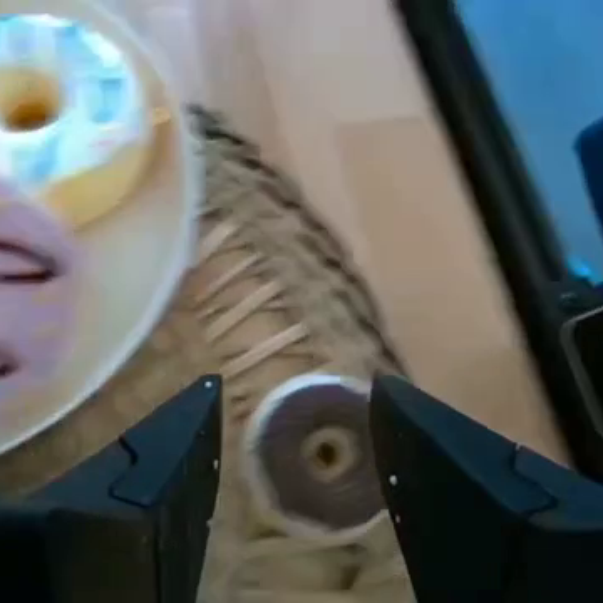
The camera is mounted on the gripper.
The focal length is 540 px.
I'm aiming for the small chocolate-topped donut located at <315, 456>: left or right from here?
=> right
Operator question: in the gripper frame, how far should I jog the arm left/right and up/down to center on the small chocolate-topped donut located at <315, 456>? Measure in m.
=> right 0.013 m / down 0.041 m
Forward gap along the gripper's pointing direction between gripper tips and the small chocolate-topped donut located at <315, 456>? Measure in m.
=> 0.039 m
